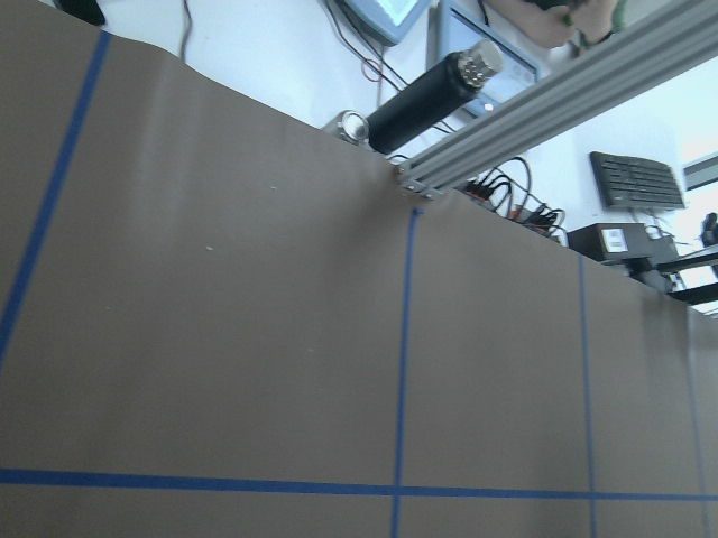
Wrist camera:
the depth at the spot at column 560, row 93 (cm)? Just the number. 50.4
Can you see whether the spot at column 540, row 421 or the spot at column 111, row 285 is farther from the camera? spot at column 540, row 421
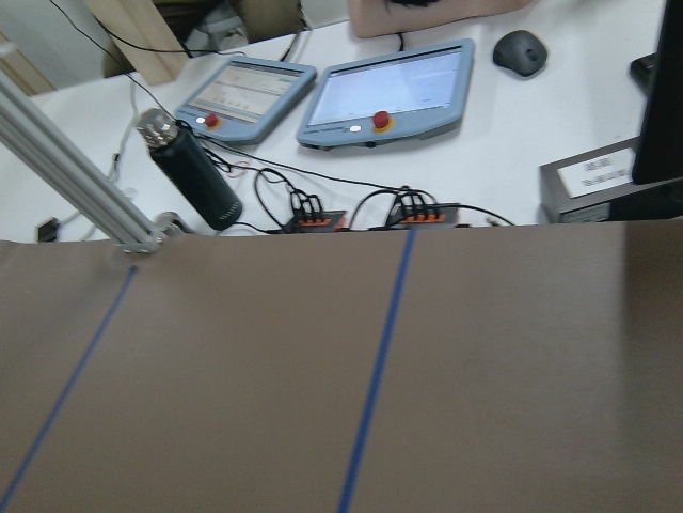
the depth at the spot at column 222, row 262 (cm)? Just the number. 64.3
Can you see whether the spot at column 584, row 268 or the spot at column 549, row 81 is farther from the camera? spot at column 549, row 81
